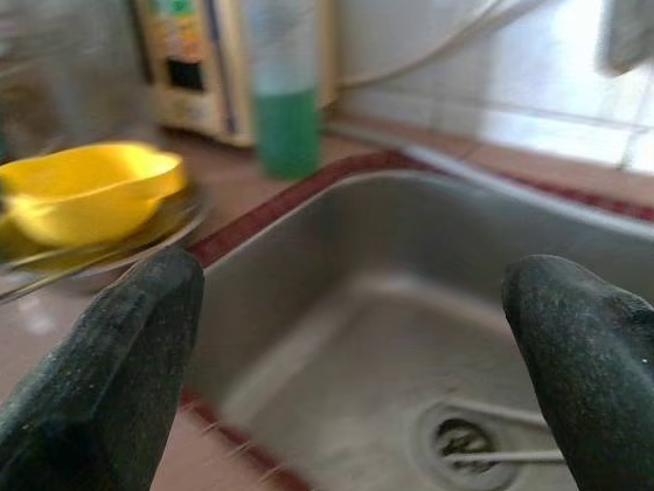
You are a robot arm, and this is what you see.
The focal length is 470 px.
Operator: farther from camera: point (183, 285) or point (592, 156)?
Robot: point (592, 156)
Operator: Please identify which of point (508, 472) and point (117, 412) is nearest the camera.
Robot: point (117, 412)
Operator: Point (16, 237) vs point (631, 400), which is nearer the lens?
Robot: point (631, 400)
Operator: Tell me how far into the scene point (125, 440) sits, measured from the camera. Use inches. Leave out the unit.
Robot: 2.5
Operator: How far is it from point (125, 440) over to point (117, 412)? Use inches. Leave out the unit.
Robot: 0.2
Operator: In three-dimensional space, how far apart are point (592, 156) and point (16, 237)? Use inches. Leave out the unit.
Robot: 18.8
